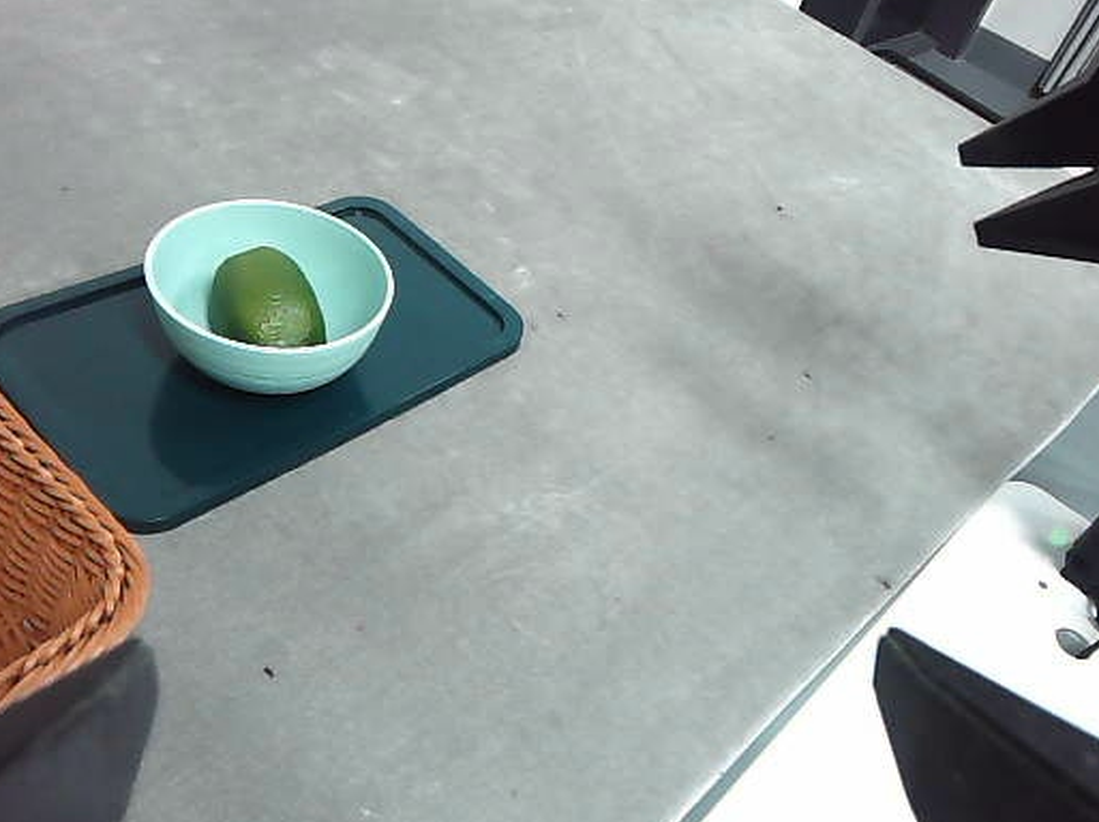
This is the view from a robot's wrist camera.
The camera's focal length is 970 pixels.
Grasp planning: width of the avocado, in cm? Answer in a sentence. The width across the avocado works out to 5.3 centimetres.
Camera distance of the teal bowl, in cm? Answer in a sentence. Along the camera's viewing axis, the teal bowl is 53.7 centimetres out.
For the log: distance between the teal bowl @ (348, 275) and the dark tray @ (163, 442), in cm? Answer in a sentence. The distance of the teal bowl @ (348, 275) from the dark tray @ (163, 442) is about 13.5 centimetres.
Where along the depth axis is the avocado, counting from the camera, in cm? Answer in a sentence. The avocado sits 49.8 centimetres from the camera.
